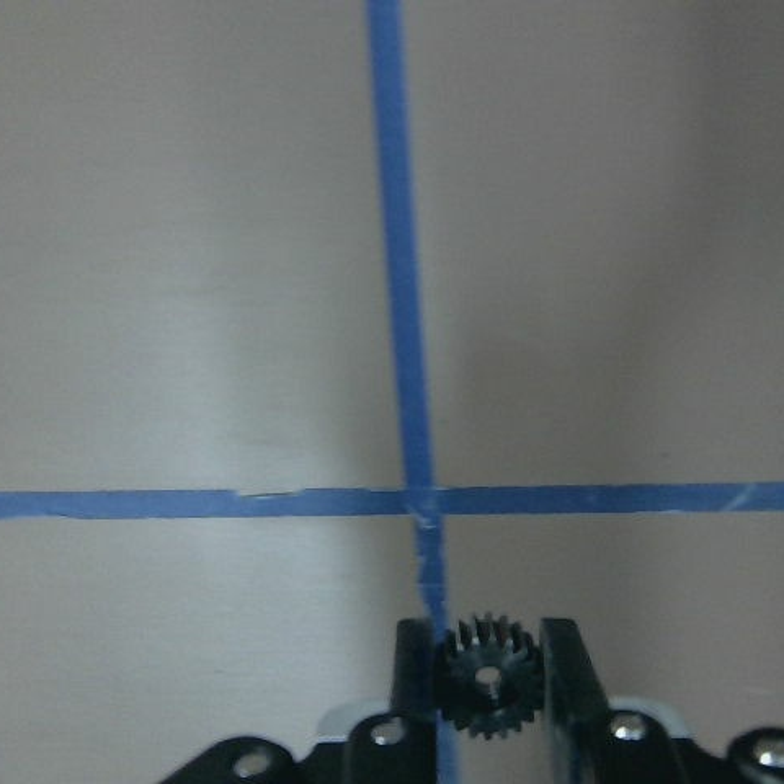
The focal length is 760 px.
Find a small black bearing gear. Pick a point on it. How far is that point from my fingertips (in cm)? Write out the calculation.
Where the fingertips would meet: pixel (486, 666), depth ≈ 16.0 cm
Small black bearing gear: pixel (490, 662), depth ≈ 14.1 cm
Ahead = object depth - fingertip depth = 14.1 - 16.0 = -1.9 cm
Right of the fingertips ≈ -0.1 cm
Down from the fingertips ≈ -0.8 cm
Distance = sqrt(ahead^2 + right^2 + down^2) = sqrt((-1.9)^2 + (-0.1)^2 + (-0.8)^2) = 2.1 cm
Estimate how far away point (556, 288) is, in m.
0.236
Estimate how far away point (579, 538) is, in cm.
25.5
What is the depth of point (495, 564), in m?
0.259
